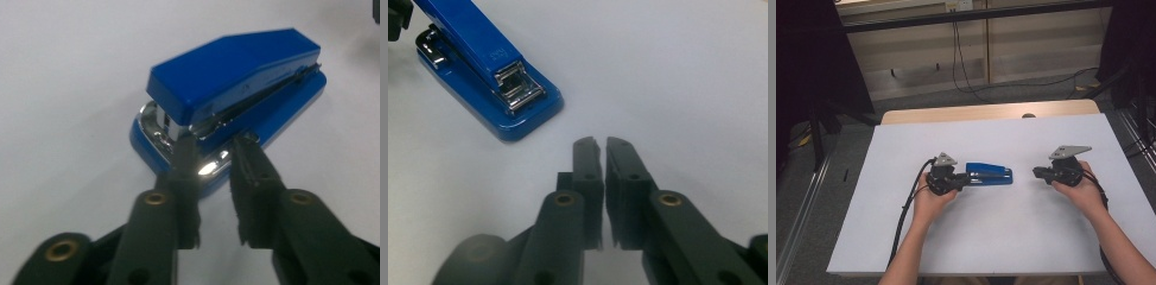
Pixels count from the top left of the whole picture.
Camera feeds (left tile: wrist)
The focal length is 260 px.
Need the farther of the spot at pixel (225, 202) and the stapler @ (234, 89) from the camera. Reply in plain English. Measured from the camera, the farther of the spot at pixel (225, 202) and the stapler @ (234, 89) is the spot at pixel (225, 202).
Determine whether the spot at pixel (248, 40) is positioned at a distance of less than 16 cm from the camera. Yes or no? Yes.
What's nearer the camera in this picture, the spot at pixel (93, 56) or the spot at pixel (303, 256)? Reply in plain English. Between the spot at pixel (303, 256) and the spot at pixel (93, 56), the nearer to the camera turns out to be the spot at pixel (303, 256).
